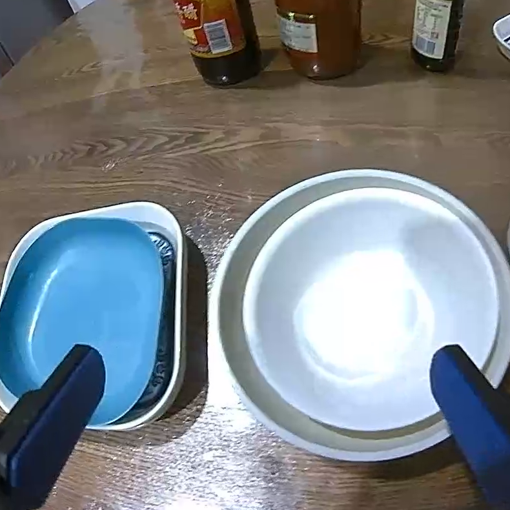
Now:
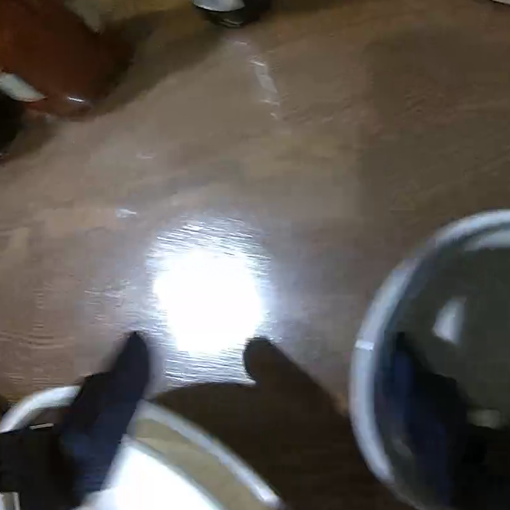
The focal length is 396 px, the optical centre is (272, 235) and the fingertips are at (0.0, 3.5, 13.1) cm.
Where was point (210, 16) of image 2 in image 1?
[418, 58]
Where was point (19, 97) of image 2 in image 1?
[293, 45]
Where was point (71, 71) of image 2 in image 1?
[334, 49]
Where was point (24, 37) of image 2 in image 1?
[327, 11]
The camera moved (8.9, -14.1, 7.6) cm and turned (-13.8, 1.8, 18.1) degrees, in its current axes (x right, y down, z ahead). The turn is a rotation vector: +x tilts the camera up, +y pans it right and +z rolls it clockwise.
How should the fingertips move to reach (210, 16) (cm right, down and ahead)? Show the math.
In image 1: (418, 58)
Lens distortion: too large to triangulate
Depth by eye ≈ 19.0 cm
Right of the camera ≈ -3.3 cm
Down from the camera ≈ -11.9 cm
From the fingertips = (right, down, depth) - fingertips = (-3.3, -11.9, 19.0) - (0.0, 3.5, 13.1) = (-3.3, -15.4, 5.9) cm
Between the fingers? no
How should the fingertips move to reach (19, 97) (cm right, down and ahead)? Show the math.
In image 1: (293, 45)
Lens distortion: too large to triangulate
Depth by eye ≈ 17.3 cm
Right of the camera ≈ -13.7 cm
Down from the camera ≈ -7.5 cm
From the fingertips = (right, down, depth) - fingertips = (-13.7, -7.5, 17.3) - (0.0, 3.5, 13.1) = (-13.7, -11.0, 4.2) cm
Between the fingers? no
